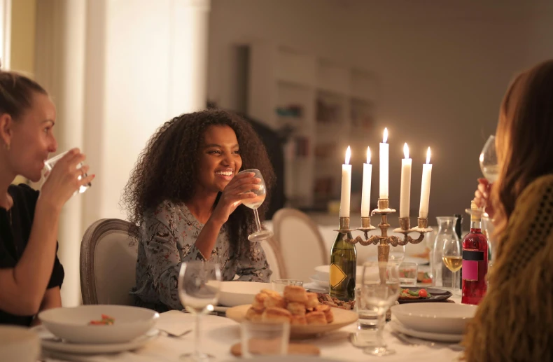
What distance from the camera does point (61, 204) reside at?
144 centimetres

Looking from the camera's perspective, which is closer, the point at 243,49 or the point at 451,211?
the point at 243,49

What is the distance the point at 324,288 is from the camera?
6.60 feet

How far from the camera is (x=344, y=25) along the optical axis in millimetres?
9094

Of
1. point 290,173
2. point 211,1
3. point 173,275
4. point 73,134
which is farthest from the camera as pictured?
point 290,173

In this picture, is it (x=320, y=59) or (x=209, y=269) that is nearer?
(x=209, y=269)

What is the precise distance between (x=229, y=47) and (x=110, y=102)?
267cm

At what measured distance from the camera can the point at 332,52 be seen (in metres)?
8.82

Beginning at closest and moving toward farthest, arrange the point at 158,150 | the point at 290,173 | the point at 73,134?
the point at 158,150 → the point at 73,134 → the point at 290,173

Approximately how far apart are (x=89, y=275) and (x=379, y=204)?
86 centimetres

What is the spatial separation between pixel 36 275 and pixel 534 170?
3.48ft

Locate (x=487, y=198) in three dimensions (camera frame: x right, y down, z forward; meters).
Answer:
(0.54, 0.04, 1.61)

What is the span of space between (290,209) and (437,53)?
22.4 ft

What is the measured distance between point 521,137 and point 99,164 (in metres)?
3.43

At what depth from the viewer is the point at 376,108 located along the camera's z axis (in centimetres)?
936

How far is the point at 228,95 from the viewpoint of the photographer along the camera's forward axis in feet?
22.5

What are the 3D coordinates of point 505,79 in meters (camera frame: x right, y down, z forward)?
(3.26, -1.44, 9.00)

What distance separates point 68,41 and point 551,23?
6955 millimetres

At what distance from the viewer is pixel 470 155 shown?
930 centimetres

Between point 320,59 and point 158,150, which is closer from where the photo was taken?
point 158,150

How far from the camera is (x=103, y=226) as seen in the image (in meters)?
1.94

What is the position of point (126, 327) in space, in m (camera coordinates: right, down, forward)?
(-0.27, 0.27, 1.16)

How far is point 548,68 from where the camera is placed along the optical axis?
45.3 inches
